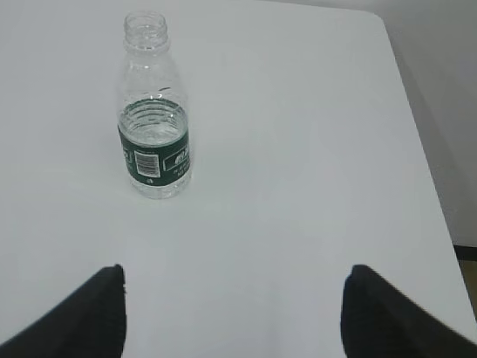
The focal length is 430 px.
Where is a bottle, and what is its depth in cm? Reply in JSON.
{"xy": [152, 97], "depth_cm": 33.2}
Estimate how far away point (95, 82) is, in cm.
51.8
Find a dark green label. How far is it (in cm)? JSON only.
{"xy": [153, 166], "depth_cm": 37.1}
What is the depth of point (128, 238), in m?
0.39
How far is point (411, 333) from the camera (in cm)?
8.3
